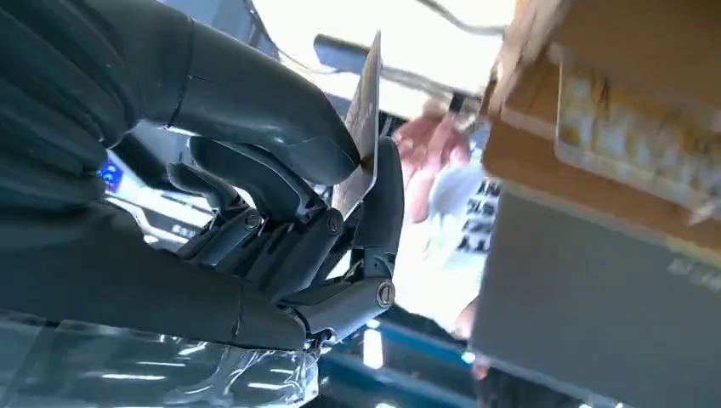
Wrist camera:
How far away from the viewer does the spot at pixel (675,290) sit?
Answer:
295 mm
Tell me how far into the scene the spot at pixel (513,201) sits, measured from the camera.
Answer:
306 mm
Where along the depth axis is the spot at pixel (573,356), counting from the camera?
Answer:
270 mm
